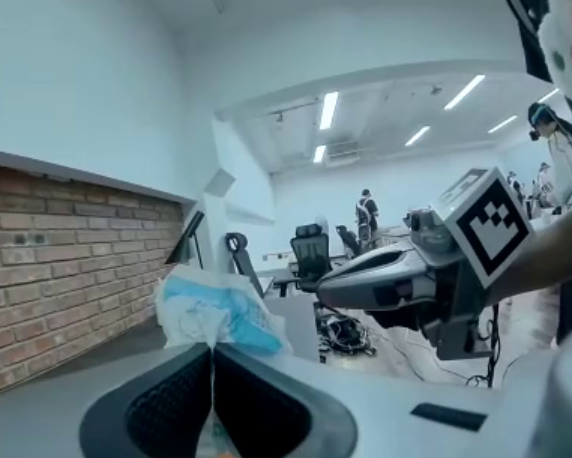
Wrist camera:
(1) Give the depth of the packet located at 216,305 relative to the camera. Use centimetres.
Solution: About 10.8 centimetres.
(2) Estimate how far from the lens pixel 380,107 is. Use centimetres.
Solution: Close to 473.9 centimetres.
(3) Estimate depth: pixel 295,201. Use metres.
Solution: I'd say 5.569 metres.
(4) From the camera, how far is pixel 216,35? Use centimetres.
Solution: Roughly 162.0 centimetres from the viewpoint.
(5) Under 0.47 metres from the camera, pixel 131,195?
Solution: Nope.
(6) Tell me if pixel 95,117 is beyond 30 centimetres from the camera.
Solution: Yep.
